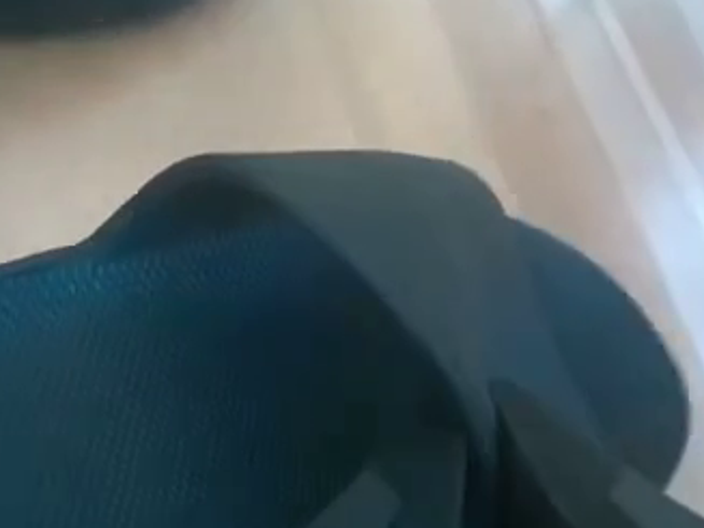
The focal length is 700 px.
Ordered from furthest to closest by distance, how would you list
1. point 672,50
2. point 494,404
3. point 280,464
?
point 672,50 → point 280,464 → point 494,404

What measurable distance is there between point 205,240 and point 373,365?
43 millimetres

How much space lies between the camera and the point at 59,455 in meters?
0.13

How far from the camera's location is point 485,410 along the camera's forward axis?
0.09 meters

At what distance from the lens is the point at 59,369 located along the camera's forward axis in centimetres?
13.4

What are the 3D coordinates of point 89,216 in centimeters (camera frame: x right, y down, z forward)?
(-5.7, -1.0, 16.0)

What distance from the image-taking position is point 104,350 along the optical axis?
0.447 ft

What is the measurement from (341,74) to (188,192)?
0.09 metres

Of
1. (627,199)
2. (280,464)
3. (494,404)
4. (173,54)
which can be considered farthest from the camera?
(627,199)

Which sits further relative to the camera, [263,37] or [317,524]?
[263,37]

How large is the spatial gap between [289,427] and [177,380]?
0.02 meters

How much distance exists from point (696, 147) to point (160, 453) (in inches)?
9.35

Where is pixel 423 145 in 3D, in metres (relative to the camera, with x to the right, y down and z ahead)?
(0.021, -0.035, 0.210)

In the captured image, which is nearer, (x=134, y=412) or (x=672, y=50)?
(x=134, y=412)

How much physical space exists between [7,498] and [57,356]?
26mm

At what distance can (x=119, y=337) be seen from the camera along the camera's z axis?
0.451 feet

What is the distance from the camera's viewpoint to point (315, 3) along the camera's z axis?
21.8cm

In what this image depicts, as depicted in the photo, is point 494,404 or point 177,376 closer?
point 494,404

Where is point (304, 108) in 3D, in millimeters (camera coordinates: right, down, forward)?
(-13, -43, 198)

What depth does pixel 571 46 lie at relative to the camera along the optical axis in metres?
0.27

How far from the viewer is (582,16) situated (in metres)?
0.28

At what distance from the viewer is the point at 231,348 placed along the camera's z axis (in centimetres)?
13.8

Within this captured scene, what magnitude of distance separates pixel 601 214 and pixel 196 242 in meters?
0.14
